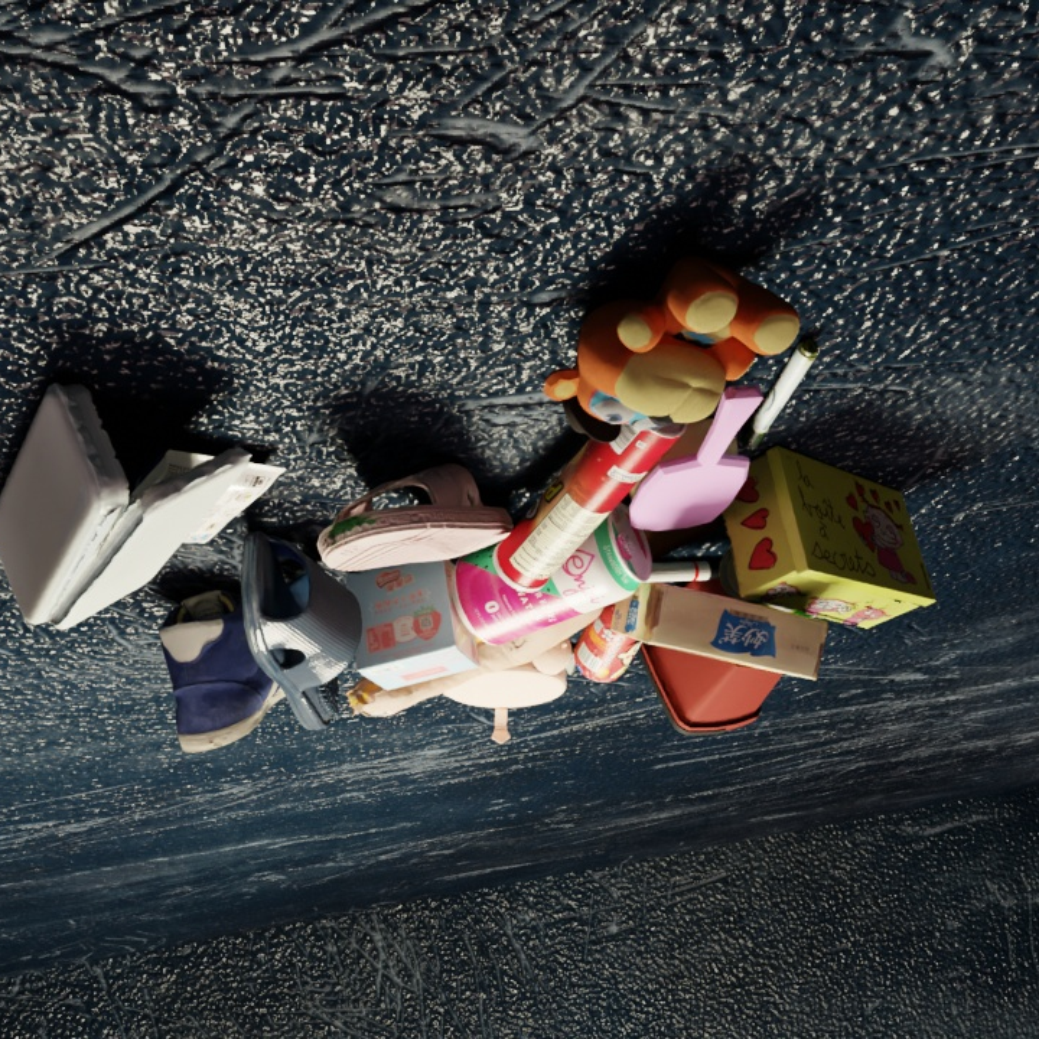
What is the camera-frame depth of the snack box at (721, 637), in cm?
120.8
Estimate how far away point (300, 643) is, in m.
1.087
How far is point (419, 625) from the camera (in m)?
1.162
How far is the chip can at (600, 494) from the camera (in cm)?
103.6
